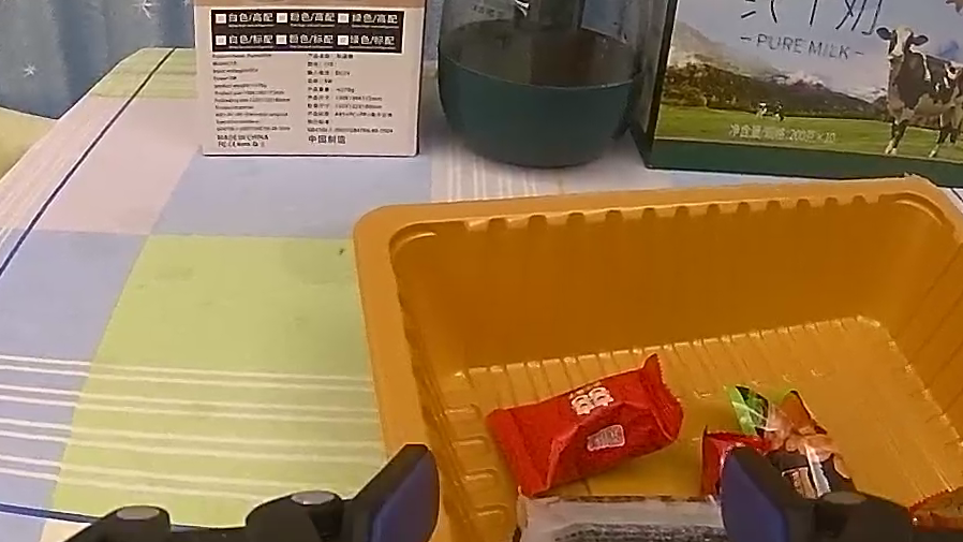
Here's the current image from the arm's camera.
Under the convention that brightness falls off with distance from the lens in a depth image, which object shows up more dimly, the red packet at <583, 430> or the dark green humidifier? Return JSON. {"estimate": "the dark green humidifier"}
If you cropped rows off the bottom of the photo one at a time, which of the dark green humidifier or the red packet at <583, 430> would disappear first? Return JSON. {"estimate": "the red packet"}
